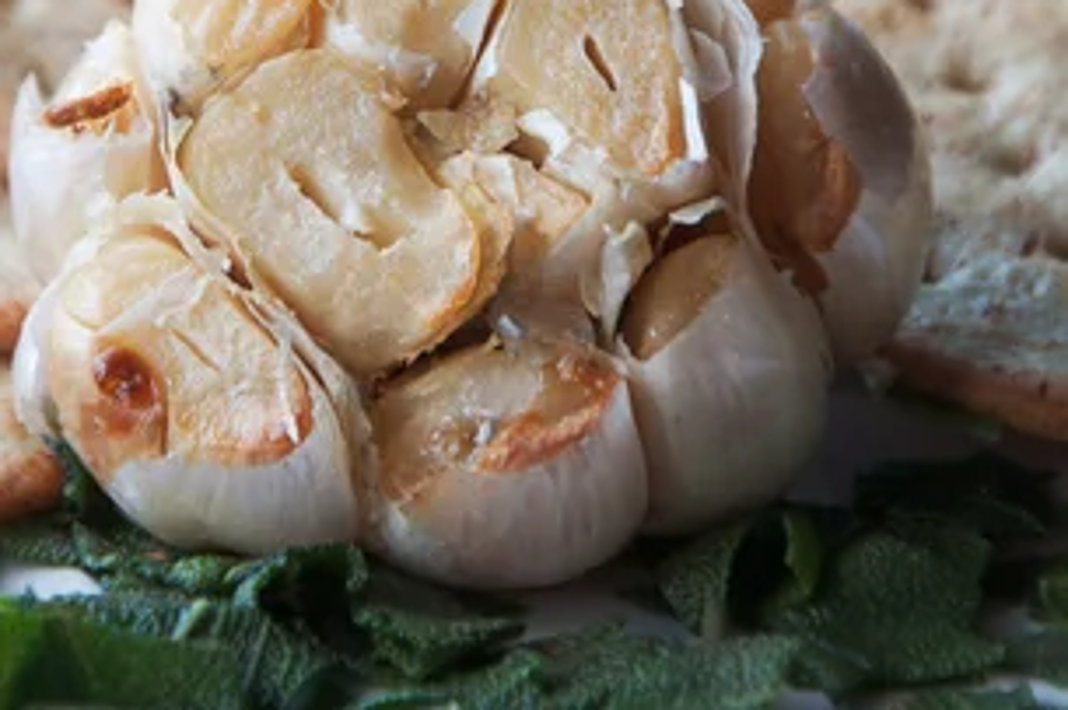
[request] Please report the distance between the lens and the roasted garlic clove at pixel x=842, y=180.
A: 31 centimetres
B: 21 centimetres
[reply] A
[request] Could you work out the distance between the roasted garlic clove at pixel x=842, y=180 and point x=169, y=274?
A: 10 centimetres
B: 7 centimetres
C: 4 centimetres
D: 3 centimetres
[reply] C
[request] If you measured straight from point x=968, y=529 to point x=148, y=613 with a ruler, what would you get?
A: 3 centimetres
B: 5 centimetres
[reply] B
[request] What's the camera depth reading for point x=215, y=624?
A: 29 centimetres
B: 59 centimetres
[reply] A
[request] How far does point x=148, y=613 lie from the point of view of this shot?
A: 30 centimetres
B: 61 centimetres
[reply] A
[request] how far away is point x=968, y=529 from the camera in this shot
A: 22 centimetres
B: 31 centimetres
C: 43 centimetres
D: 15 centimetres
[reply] B
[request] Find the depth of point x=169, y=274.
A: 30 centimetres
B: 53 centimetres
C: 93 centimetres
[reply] A
